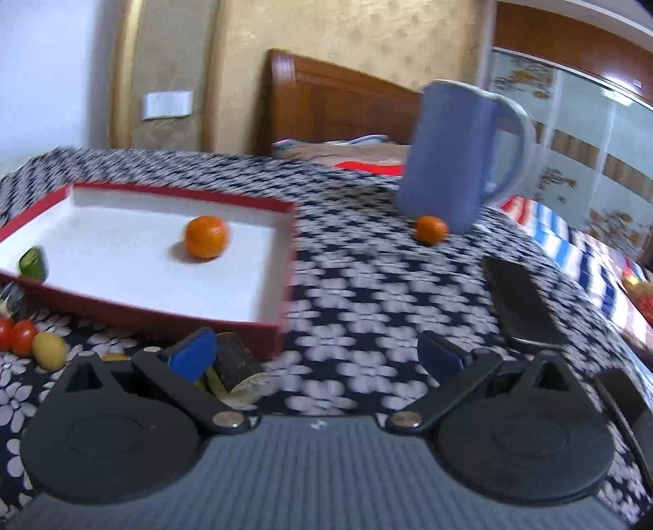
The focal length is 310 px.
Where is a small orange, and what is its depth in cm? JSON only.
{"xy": [431, 229], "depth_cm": 37.4}
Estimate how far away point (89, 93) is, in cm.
72.1
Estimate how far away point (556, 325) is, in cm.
24.2
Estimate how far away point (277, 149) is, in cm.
114.5
